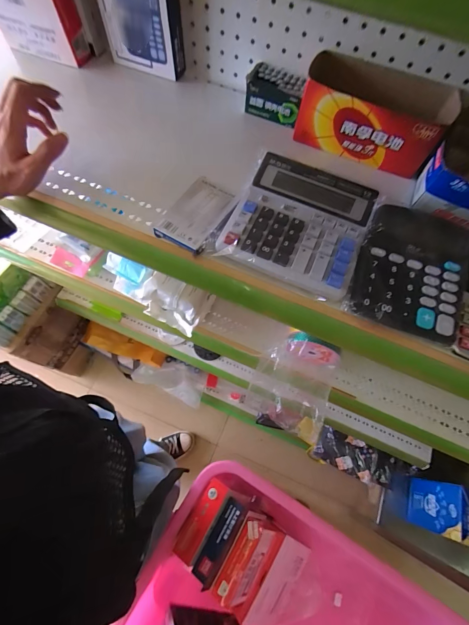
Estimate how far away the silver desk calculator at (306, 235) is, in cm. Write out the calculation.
Edge pixels: (235, 205), (358, 252)
Physical size ~ 15.9 cm
Size in the image = sqrt((358 - 235)**2 + (252 - 205)**2) = 132 px
Focal length ~ 290 px
Depth = focal length * physical size / size in the image = 290 * 15.9 / 132 = 34.9 cm
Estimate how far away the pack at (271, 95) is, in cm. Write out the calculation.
Edge pixels: (246, 84), (300, 102)
Physical size ~ 9.3 cm
Size in the image = sqrt((300 - 246)**2 + (102 - 84)**2) = 57 px
Depth = focal length * physical size / size in the image = 290 * 9.3 / 57 = 47.3 cm
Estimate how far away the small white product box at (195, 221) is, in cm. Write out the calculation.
Edge pixels: (214, 184), (177, 245)
Physical size ~ 9.0 cm
Size in the image = sqrt((214 - 177)**2 + (245 - 184)**2) = 71 px
Depth = focal length * physical size / size in the image = 290 * 9.0 / 71 = 36.8 cm
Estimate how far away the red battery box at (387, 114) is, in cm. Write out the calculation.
Edge pixels: (302, 94), (444, 135)
Physical size ~ 21.5 cm
Size in the image = sqrt((444 - 302)**2 + (135 - 94)**2) = 148 px
Depth = focal length * physical size / size in the image = 290 * 21.5 / 148 = 42.1 cm
